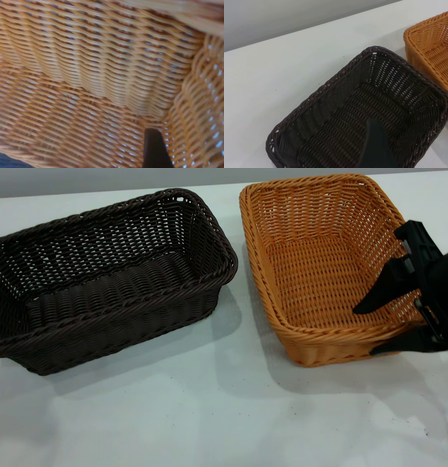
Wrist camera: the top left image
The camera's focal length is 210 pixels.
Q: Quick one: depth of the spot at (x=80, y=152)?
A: 189 mm
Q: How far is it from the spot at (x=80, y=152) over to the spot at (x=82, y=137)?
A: 14 mm
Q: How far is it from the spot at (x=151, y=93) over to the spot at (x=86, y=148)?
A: 77 mm
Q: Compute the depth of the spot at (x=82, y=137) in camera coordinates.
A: 195 mm
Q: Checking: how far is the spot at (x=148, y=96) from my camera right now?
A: 178 mm
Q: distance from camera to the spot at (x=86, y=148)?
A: 191 mm
